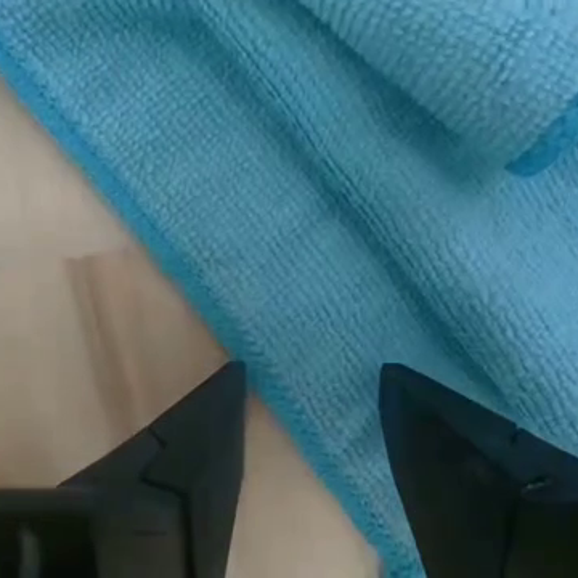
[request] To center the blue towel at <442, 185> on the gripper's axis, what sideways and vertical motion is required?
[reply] Right 2.4 cm; up 3.9 cm.
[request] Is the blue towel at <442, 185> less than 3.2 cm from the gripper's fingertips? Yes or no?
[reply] No.
